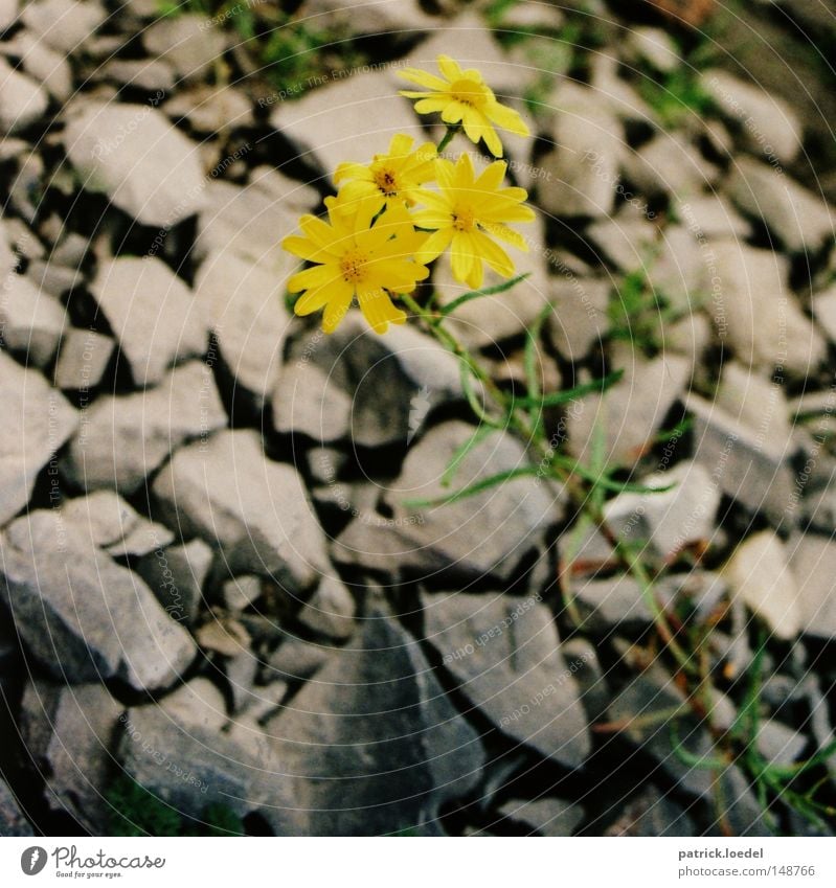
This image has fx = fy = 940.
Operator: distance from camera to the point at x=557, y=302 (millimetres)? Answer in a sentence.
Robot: The distance between the camera and the point at x=557, y=302 comes out to 202 millimeters.
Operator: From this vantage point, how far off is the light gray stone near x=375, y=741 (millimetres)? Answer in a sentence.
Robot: The light gray stone near x=375, y=741 has a depth from the camera of 195 millimeters.
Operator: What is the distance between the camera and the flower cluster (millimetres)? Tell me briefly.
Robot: The flower cluster sits 171 millimeters from the camera.
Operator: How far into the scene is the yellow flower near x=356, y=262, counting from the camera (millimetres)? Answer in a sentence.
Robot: The yellow flower near x=356, y=262 is at a depth of 169 millimeters.
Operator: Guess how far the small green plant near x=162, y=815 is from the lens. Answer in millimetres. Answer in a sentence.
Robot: The small green plant near x=162, y=815 has a depth from the camera of 192 millimeters.
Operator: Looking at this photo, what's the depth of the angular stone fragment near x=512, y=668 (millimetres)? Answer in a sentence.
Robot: Seen from the camera, the angular stone fragment near x=512, y=668 lies at a depth of 197 millimeters.
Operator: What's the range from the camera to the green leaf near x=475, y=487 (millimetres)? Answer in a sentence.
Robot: Measured from the camera, the green leaf near x=475, y=487 is 189 millimeters away.
